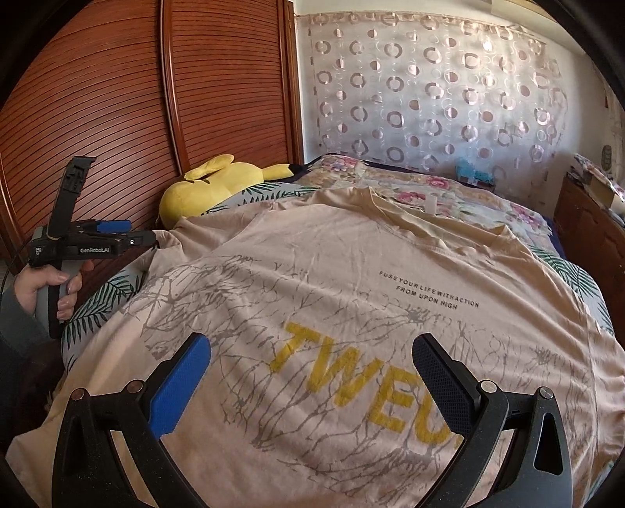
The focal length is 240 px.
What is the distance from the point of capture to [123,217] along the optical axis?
0.623 m

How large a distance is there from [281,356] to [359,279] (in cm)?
12.7

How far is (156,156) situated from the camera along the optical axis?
65.8cm

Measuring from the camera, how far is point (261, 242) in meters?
0.336

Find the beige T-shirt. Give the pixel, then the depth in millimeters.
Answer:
(351, 281), 275 millimeters

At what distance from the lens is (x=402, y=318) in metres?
0.230

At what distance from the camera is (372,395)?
173mm

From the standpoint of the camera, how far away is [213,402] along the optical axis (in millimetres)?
172

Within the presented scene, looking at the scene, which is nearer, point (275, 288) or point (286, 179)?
point (275, 288)

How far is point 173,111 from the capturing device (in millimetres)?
620

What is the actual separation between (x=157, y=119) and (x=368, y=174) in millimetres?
1105

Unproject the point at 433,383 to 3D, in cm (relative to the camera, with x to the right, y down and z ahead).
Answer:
(5.0, 4.8, 8.0)

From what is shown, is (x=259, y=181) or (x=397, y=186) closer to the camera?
(x=259, y=181)

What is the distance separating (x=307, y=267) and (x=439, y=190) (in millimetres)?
1117

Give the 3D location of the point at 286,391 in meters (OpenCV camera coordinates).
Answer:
(-0.020, 0.105, 0.181)

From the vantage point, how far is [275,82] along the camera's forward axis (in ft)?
3.191

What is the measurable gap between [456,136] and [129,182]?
2.049 meters

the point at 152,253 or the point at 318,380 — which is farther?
the point at 152,253
